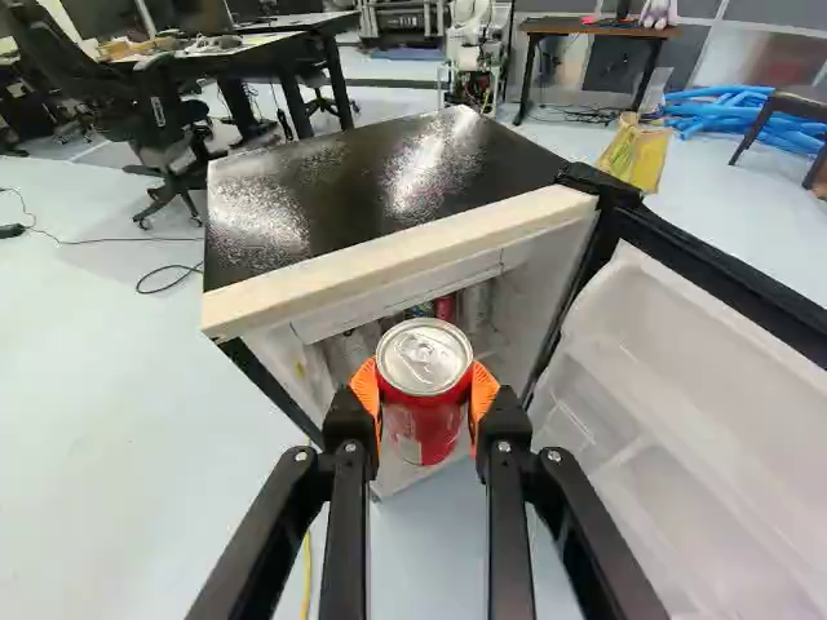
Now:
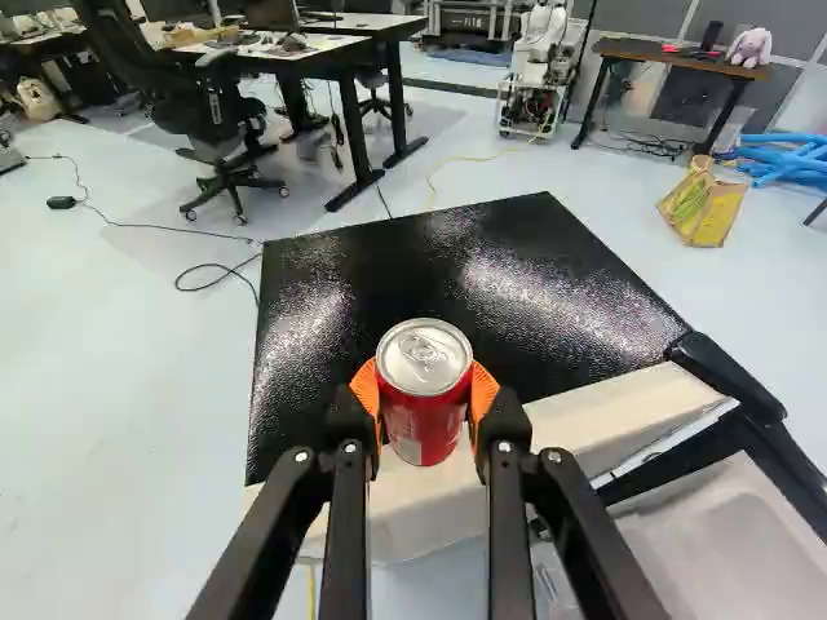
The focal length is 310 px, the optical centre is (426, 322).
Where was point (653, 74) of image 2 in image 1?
[578, 46]
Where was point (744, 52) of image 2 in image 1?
[654, 15]
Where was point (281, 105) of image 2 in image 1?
[226, 114]
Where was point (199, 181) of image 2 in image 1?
[150, 191]
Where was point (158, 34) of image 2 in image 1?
[92, 50]
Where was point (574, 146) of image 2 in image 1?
[516, 123]
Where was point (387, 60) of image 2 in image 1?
[326, 57]
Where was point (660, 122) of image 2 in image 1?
[591, 92]
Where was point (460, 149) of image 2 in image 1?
hidden
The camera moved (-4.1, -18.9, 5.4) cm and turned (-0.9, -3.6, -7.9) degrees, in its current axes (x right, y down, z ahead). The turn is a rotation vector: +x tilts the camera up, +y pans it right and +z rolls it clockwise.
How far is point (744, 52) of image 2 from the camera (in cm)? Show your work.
Same point in image 1: (654, 15)
Lens distortion: too large to triangulate
Depth ≈ 182.0 cm
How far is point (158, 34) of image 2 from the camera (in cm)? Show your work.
Same point in image 1: (92, 50)
Lens distortion: too large to triangulate
Depth ≈ 177.6 cm
